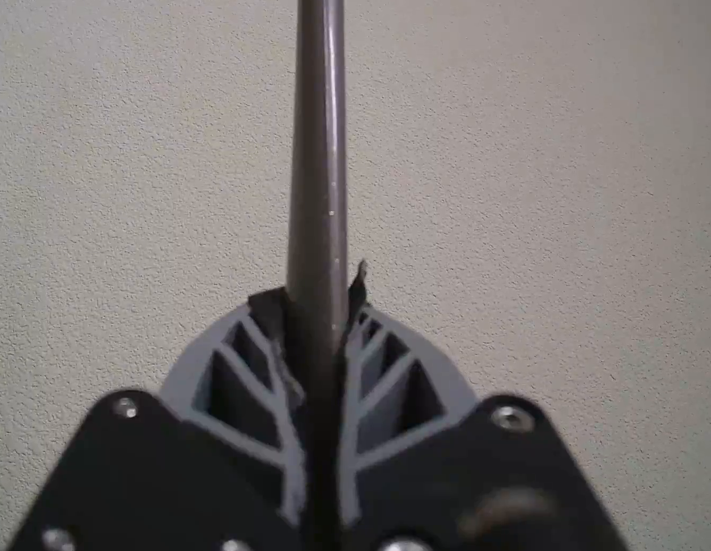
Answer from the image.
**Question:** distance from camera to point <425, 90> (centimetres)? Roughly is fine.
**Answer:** 56 cm

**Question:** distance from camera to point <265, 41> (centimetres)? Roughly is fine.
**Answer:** 51 cm

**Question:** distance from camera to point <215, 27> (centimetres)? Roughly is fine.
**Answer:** 50 cm

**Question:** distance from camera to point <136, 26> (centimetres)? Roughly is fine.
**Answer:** 47 cm

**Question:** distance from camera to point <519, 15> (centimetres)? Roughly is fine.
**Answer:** 65 cm

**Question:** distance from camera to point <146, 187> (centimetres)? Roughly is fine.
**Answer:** 43 cm

